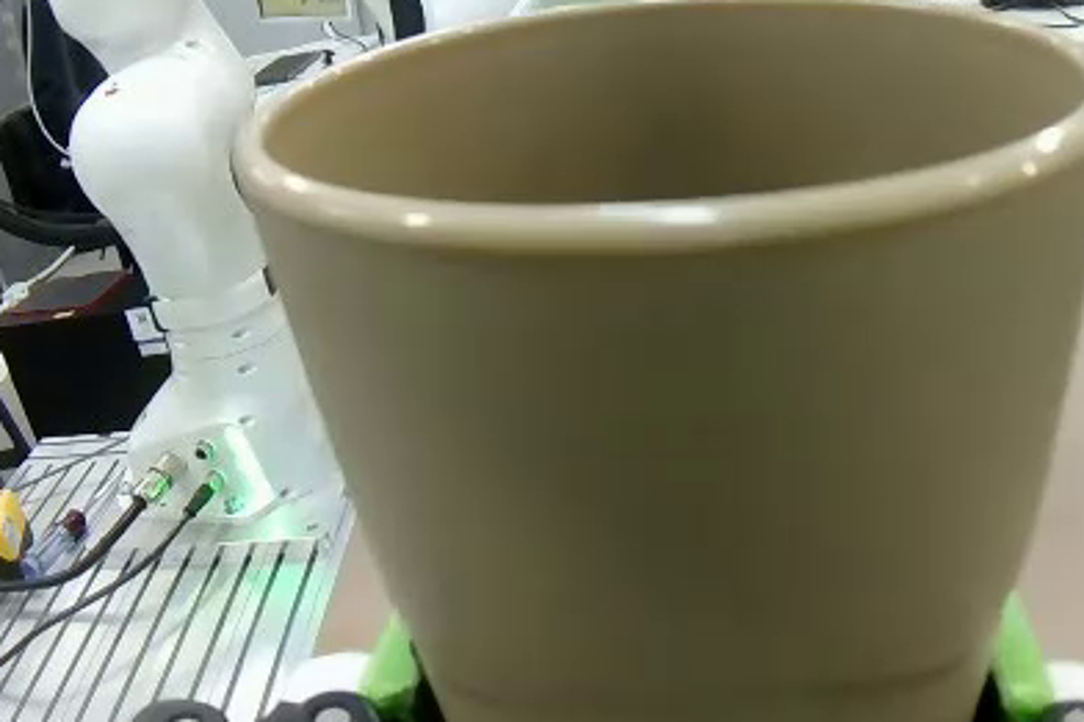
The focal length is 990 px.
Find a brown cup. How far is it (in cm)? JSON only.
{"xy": [689, 405], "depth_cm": 5.9}
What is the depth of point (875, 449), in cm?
6.2
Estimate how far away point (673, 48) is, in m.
0.116
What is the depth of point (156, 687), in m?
0.624
